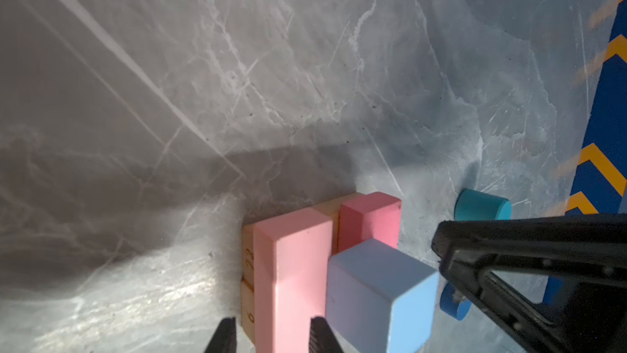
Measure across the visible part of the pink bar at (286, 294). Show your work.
Real size ≈ 2.9 cm
Edge pixels: (255, 295), (325, 294)
Apparent size = √((325 - 255)² + (295 - 294)²) = 70 px
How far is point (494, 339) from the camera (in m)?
0.404
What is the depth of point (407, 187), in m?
0.200
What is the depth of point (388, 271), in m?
0.111
